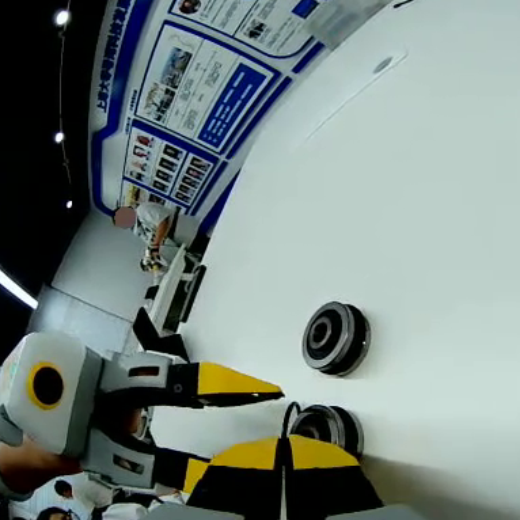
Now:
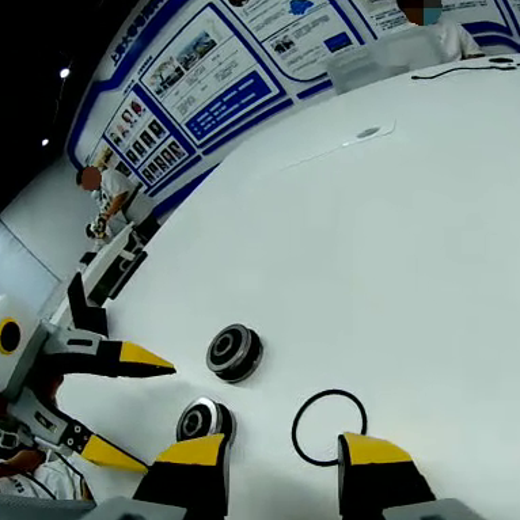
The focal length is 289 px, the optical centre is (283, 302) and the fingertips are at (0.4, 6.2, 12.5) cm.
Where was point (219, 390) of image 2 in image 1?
[330, 390]
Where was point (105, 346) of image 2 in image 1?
[177, 372]
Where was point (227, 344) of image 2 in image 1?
[325, 330]
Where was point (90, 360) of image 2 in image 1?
[162, 393]
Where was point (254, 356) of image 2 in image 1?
[362, 336]
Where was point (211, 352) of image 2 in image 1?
[307, 345]
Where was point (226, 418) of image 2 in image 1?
[347, 425]
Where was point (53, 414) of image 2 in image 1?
[141, 453]
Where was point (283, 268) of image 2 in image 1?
[358, 223]
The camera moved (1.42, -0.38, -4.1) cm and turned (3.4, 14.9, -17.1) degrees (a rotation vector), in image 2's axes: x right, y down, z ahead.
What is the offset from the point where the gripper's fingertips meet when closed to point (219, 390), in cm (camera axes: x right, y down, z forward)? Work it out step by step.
Match in image 1: (330, 390)
Lens distortion: too large to triangulate
Depth: about 20.9 cm
Right of the camera: about -4.9 cm
Down from the camera: about 6.7 cm
Offset = (right, down, depth) - fingertips = (-4.9, 6.7, 20.9) - (0.4, 6.2, 12.5) = (-5.3, 0.5, 8.4) cm
Between the fingers? no
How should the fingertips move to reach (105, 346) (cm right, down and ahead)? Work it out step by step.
Match in image 1: (177, 372)
Lens distortion: too large to triangulate
Depth: about 20.9 cm
Right of the camera: about -15.1 cm
Down from the camera: about 3.8 cm
Offset = (right, down, depth) - fingertips = (-15.1, 3.8, 20.9) - (0.4, 6.2, 12.5) = (-15.5, -2.4, 8.4) cm
Between the fingers? no
